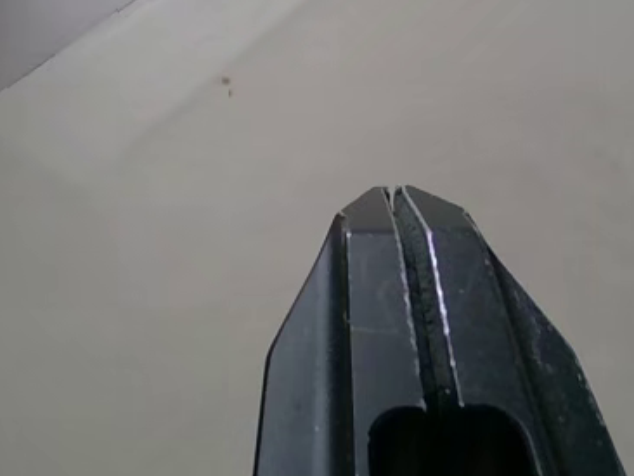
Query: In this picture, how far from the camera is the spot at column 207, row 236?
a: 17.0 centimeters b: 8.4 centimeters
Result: a
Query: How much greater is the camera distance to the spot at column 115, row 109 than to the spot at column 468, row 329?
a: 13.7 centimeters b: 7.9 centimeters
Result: a
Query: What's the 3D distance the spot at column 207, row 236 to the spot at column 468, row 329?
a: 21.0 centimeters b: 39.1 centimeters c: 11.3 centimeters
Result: c
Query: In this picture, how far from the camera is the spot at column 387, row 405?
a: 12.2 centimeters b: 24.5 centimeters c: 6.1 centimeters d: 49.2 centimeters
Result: c
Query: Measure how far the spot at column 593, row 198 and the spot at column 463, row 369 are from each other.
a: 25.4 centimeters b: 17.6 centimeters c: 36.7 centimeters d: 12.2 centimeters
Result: d
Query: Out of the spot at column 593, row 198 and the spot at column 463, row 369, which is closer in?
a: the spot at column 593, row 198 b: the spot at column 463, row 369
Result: b
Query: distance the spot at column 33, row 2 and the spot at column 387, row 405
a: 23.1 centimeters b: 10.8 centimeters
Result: a
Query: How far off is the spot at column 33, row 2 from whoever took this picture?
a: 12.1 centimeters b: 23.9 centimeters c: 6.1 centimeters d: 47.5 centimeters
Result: b
